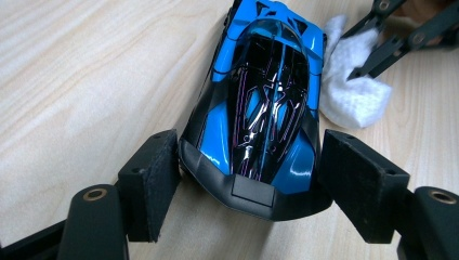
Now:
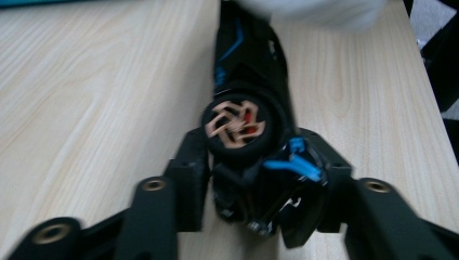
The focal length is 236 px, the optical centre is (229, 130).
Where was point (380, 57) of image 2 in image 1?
[436, 88]
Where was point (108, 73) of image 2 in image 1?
[210, 19]
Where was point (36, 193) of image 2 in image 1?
[143, 108]
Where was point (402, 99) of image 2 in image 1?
[447, 128]
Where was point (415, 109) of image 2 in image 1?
[456, 140]
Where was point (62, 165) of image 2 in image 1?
[166, 90]
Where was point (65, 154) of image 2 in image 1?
[170, 81]
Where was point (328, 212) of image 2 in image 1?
on the gripper
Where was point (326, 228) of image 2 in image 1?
on the gripper
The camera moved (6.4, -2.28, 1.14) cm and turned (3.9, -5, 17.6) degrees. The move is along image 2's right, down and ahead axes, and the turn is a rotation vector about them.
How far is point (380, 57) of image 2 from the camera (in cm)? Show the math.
In image 1: (436, 88)
Lens distortion: small
Without the rotation = (436, 88) rotated by (-3.9, 5, -17.6) degrees = (448, 34)
Disparity in x = 448 - 380 = 68 px
Pixels from centre = 448 - 229 = 219 px
Depth = (focal length * move right - pixels from centre * move ahead) / disparity = (236 * 6.4 - 219 * 1.14) / 68 = (1510.4 - 249.66) / 68 = 1260.74 / 68 = 18.5 cm
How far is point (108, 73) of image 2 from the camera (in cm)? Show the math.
In image 1: (210, 19)
Lens distortion: small
Without the rotation = (210, 19) rotated by (-3.9, 5, -17.6) degrees = (202, 46)
Disparity in x = 202 - 108 = 94 px
Pixels from centre = 202 - 229 = -27 px
Depth = (focal length * move right - pixels from centre * move ahead) / disparity = (236 * 6.4 - (-27) * 1.14) / 94 = (1510.4 - (-30.78)) / 94 = 1541.18 / 94 = 16.4 cm
